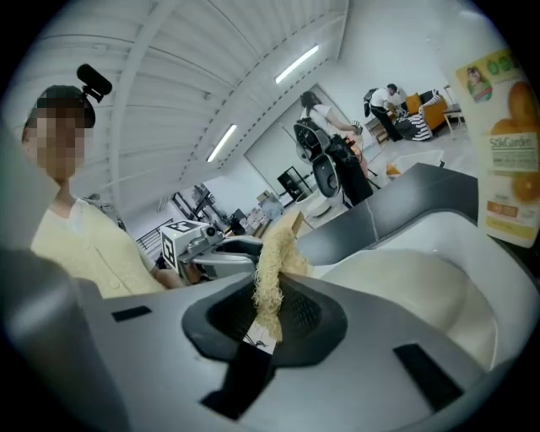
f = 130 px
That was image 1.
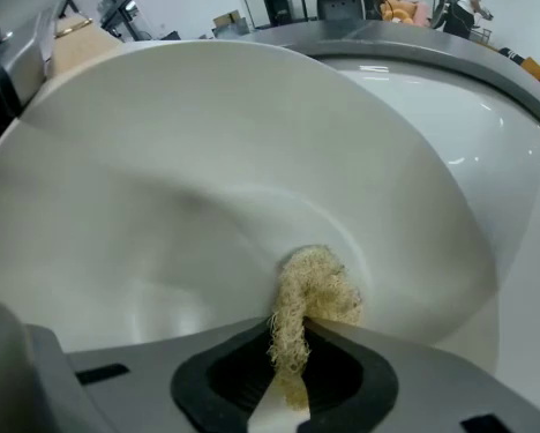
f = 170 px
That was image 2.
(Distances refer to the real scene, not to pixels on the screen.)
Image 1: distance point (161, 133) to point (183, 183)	2.10 m
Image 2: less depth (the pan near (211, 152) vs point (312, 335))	point (312, 335)
